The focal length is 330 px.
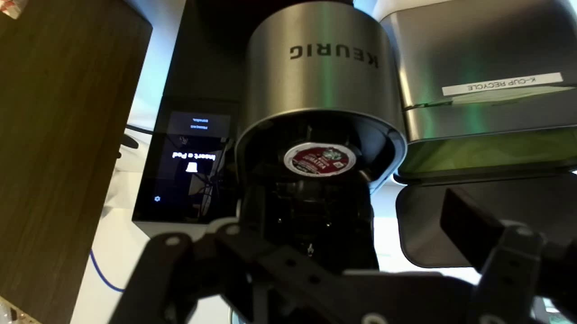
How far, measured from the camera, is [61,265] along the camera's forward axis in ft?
1.05

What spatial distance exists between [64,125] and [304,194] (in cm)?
27.1

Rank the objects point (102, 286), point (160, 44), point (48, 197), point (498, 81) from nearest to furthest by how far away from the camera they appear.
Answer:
point (48, 197), point (498, 81), point (160, 44), point (102, 286)

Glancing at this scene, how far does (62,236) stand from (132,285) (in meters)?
0.30

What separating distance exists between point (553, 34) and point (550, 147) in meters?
0.14

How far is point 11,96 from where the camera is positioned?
12.31 inches

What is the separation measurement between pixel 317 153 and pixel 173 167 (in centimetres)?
13.4

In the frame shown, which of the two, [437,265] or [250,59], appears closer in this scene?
[250,59]

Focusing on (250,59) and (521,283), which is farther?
(250,59)

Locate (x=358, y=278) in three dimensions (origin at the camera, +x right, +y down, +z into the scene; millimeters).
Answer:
(19, 33, 94)

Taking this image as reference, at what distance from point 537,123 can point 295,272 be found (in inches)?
14.57

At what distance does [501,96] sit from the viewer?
364 mm

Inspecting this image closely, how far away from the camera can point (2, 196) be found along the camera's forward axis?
0.948ft

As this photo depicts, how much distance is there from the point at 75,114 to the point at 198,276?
338mm

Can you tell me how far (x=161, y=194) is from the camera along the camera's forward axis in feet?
0.90

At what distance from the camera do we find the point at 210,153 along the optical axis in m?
0.30

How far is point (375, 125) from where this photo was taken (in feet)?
0.66

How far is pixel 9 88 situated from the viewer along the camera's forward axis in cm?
31.3

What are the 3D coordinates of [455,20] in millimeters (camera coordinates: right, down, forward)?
(213, -185, 427)

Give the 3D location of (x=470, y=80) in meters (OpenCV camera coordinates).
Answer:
(0.207, -0.096, 0.382)

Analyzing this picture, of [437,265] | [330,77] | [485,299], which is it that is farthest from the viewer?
[437,265]

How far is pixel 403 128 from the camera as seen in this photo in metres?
0.22

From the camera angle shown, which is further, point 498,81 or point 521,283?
point 498,81
